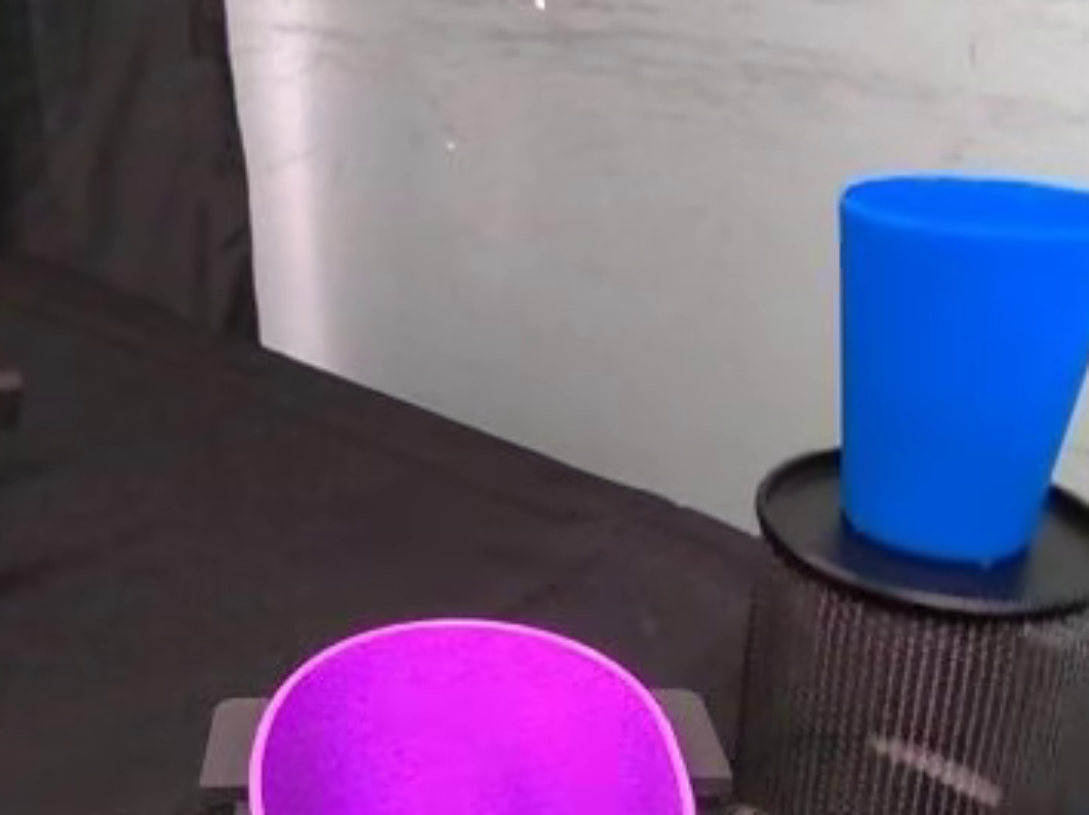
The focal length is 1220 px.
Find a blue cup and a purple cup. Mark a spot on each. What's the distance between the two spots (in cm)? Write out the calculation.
Blue cup: at (976, 278), depth ≈ 25.5 cm
Purple cup: at (472, 795), depth ≈ 16.7 cm
Gap across the image ≈ 13.7 cm
Depth gap = 25.5 - 16.7 = 8.8 cm
Total distance = √(gap across the image² + depth gap²) = √(13.7² + 8.8²) = 16.3 cm
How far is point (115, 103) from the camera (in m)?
0.981
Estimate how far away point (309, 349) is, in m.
1.162
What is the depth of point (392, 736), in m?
0.164
